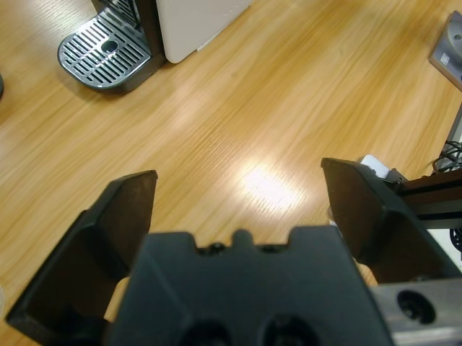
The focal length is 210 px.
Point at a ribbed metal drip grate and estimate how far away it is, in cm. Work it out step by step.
Position in the image: (98, 54)
Opposite edges: (74, 33), (126, 77)
Size in pixels = sqrt((126 - 74)^2 + (77 - 33)^2) = 68 px
Physical size ≈ 7.8 cm
Distance from the camera = focal length * physical size / size in pixels = 210 * 7.8 / 68 = 24.1 cm
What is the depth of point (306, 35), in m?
0.329
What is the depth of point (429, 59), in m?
0.372
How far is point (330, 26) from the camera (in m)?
0.343
